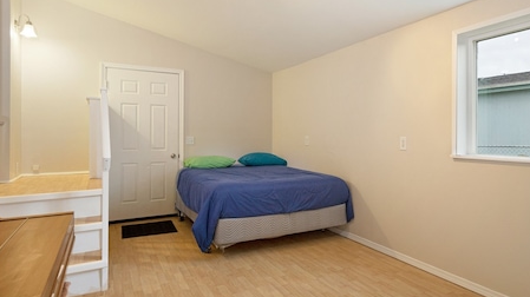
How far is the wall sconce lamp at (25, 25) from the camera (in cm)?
324.0
